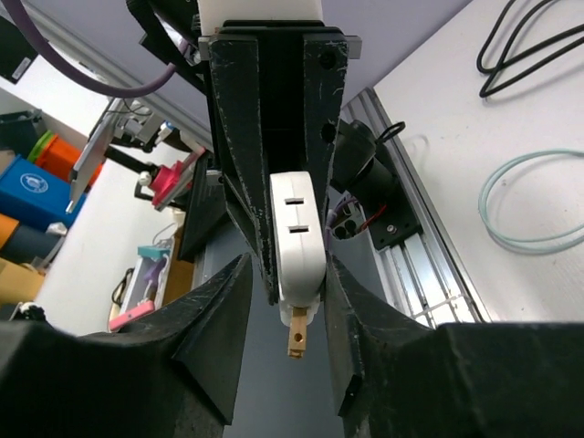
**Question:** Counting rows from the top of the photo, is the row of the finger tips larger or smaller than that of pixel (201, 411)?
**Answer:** The row number is smaller for the finger tips.

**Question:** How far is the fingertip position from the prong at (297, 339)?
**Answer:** The gap from the gripper tips to the prong at (297, 339) is around 3.3cm.

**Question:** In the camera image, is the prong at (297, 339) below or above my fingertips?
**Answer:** The prong at (297, 339) appears below the fingertips in the camera image.

